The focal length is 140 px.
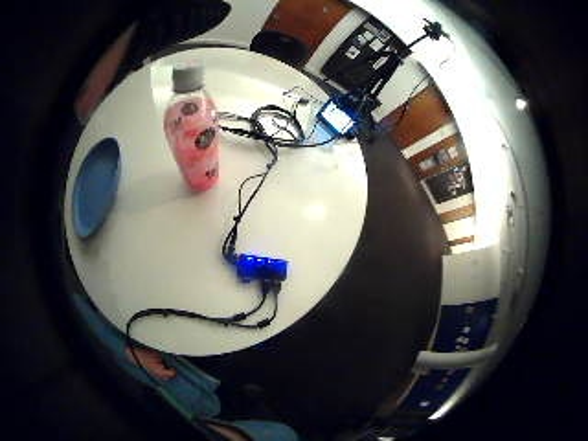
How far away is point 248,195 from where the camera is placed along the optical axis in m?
0.272

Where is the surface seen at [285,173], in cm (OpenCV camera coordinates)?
(-3.1, -9.4, 32.8)

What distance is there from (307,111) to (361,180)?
0.325 m

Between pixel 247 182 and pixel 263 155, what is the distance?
0.085 m

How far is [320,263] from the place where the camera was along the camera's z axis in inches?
11.66

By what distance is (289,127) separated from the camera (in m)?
0.370

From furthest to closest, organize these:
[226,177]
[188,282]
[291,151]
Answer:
[291,151], [226,177], [188,282]

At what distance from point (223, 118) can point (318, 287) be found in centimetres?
47.7

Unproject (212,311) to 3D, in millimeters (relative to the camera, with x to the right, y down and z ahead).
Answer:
(-147, 169, 178)

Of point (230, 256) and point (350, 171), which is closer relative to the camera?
point (230, 256)

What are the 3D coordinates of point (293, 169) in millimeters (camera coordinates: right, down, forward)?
(-13, -107, 340)

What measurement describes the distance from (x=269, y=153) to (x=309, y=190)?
135mm

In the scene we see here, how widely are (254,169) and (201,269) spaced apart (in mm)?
224

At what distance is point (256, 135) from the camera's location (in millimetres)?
285

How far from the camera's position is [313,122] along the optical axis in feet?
1.422

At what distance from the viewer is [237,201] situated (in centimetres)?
25.8

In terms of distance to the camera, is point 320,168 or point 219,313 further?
point 320,168

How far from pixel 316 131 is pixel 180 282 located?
0.532 metres

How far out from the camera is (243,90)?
0.356 metres

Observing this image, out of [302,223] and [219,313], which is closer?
[219,313]

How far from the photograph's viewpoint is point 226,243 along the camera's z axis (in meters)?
0.220

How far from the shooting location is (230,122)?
297 millimetres

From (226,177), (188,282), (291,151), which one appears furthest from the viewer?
(291,151)
